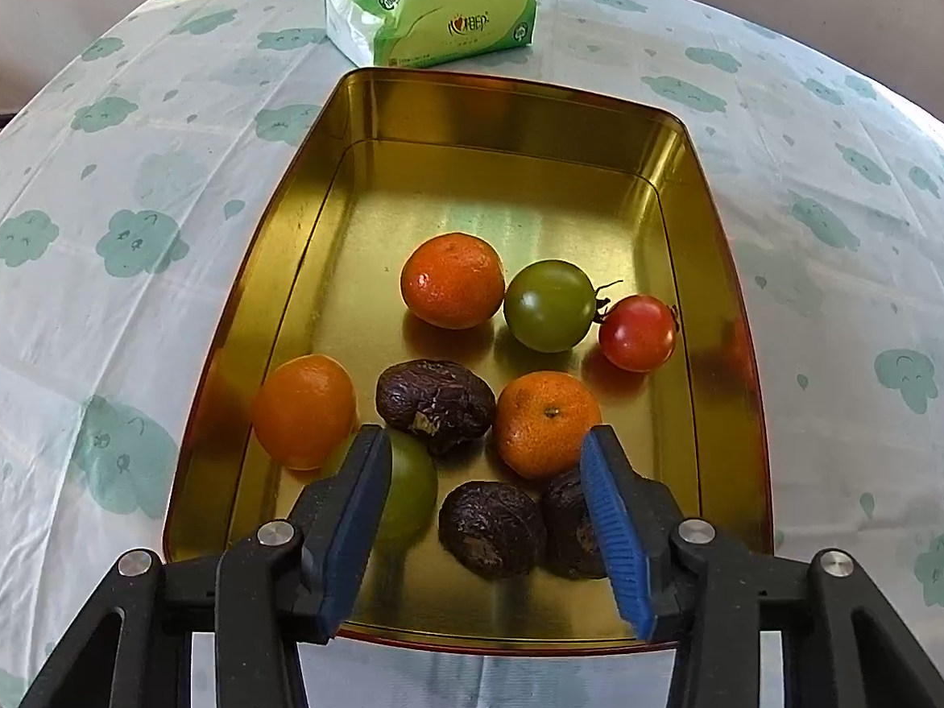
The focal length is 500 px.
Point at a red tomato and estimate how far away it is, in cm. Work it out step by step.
Position in the image: (640, 328)
Endpoints: (630, 370), (645, 295)
Apparent size = sqrt((645 - 630)^2 + (370 - 295)^2) = 76 px
Actual size: about 3.0 cm
Depth = focal length * actual size / apparent size = 500 * 3.0 / 76 = 19.7 cm
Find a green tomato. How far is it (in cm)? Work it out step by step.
Position in the image: (551, 306)
Endpoints: (503, 306), (595, 306)
Apparent size = 595 - 503 = 92 px
Actual size: about 3.5 cm
Depth = focal length * actual size / apparent size = 500 * 3.5 / 92 = 19.0 cm
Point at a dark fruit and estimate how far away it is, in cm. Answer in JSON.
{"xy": [488, 524], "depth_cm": 13.8}
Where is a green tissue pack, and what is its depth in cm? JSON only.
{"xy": [416, 1], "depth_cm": 27.3}
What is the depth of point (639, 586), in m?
0.069
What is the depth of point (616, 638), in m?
0.144
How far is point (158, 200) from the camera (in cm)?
23.0
